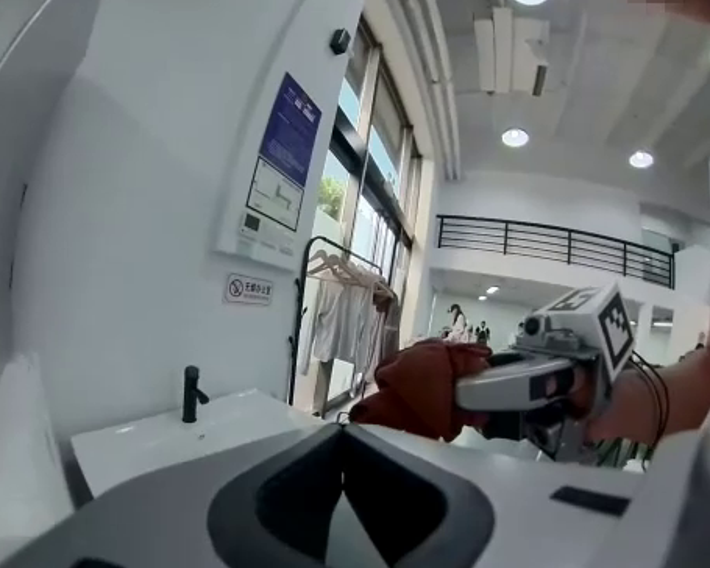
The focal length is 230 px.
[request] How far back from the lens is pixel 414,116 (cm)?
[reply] About 372.5 centimetres from the camera.
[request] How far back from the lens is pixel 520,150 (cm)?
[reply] About 441.1 centimetres from the camera.
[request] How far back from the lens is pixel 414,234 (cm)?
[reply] About 460.9 centimetres from the camera.
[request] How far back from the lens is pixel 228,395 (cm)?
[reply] About 78.6 centimetres from the camera.
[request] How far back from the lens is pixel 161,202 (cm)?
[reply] About 54.9 centimetres from the camera.
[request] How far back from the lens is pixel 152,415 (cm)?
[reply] About 50.8 centimetres from the camera.
